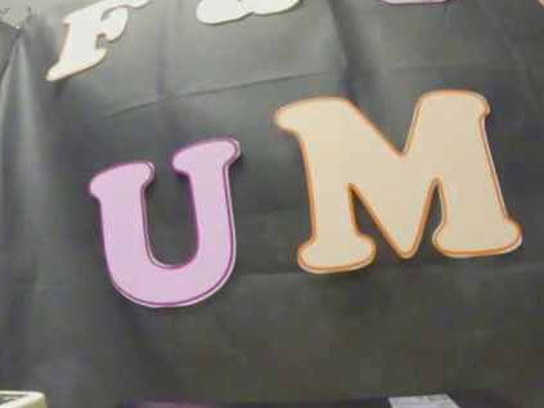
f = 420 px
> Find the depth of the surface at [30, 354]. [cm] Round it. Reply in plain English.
Looking through the camera, the surface at [30, 354] is about 69 cm away.
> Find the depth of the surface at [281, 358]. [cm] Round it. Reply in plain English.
Looking through the camera, the surface at [281, 358] is about 58 cm away.
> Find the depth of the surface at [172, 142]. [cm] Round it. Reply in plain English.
Looking through the camera, the surface at [172, 142] is about 74 cm away.
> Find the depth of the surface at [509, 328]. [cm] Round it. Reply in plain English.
Looking through the camera, the surface at [509, 328] is about 52 cm away.
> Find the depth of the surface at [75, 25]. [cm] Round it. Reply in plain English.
Looking through the camera, the surface at [75, 25] is about 97 cm away.
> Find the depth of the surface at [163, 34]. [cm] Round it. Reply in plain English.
Looking through the camera, the surface at [163, 34] is about 85 cm away.
